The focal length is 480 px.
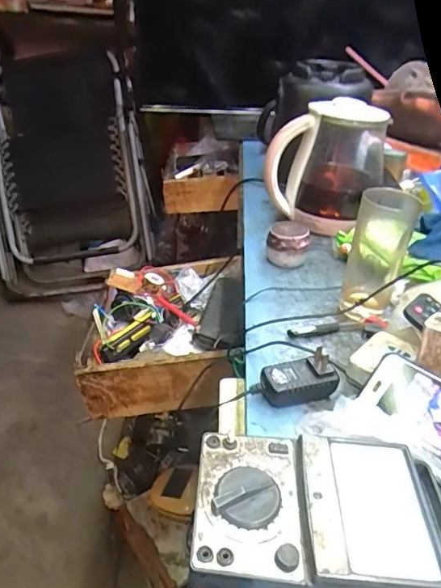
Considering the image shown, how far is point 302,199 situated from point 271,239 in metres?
0.148

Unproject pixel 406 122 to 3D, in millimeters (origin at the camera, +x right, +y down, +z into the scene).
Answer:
(399, -367, 1033)

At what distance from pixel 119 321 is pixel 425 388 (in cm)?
56.1

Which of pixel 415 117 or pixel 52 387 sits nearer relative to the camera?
pixel 415 117

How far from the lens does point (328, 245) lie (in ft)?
2.576

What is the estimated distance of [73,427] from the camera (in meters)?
1.465

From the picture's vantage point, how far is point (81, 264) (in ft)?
6.912

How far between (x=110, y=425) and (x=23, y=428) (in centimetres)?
26.6

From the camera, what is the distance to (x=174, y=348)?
0.744m

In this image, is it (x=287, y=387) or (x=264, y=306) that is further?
(x=264, y=306)

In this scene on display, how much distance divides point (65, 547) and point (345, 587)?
1.097 meters

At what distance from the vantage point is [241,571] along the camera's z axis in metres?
0.297

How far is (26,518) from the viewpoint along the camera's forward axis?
1236mm

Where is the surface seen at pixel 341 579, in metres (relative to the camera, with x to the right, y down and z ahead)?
(0.074, 0.175, 0.291)

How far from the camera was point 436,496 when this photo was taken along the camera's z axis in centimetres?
38.5

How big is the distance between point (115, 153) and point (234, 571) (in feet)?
5.943

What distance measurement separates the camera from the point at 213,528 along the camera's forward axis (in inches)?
12.55

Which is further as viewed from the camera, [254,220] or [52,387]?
[52,387]

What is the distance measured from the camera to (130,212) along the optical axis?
196.1cm

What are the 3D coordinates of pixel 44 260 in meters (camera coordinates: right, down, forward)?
(-0.770, -0.148, 2.076)

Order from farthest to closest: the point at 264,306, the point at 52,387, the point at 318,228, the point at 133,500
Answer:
1. the point at 52,387
2. the point at 133,500
3. the point at 318,228
4. the point at 264,306

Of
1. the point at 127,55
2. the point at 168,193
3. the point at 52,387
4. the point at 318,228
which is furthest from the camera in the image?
the point at 127,55

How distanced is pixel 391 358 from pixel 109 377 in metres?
0.405
